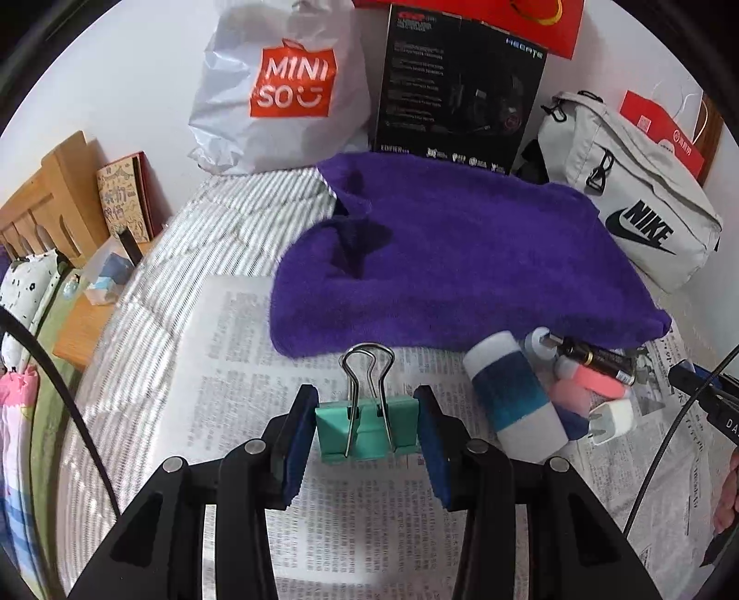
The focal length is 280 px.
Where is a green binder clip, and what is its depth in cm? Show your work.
Pixel: (360, 428)
Opposite edges: (319, 405), (411, 397)
Size in pixels = √((411 - 319)² + (405 - 397)²) = 92 px
Physical size ≈ 3.6 cm
Depth = focal length · physical size / size in pixels = 280 · 3.6 / 92 = 11.0 cm
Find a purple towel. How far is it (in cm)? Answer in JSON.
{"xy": [442, 255], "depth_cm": 22.6}
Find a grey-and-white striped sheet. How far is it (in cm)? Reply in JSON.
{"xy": [239, 224], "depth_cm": 24.9}
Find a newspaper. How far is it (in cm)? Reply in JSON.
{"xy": [365, 530], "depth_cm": 11.1}
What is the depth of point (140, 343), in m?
0.163
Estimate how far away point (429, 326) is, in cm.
16.5
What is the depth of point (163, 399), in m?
0.142
